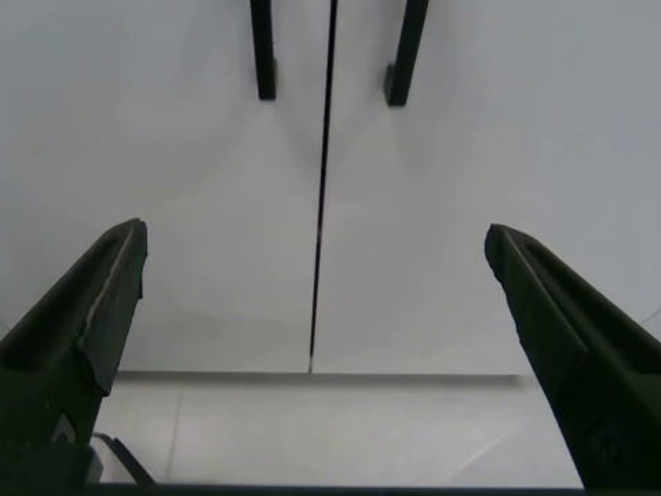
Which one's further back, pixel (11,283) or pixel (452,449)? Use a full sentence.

From the camera's viewpoint, the farther of pixel (11,283) and pixel (452,449) is pixel (452,449).

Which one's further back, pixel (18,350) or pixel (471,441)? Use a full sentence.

From the camera's viewpoint, the farther of pixel (18,350) and pixel (471,441) is pixel (471,441).

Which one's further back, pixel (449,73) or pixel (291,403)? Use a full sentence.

From the camera's viewpoint, the farther of pixel (449,73) and pixel (291,403) is pixel (291,403).

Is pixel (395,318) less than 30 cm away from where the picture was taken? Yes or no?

No.

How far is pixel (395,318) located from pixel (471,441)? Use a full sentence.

The distance from pixel (395,318) to pixel (471,441) is 28.3 cm.

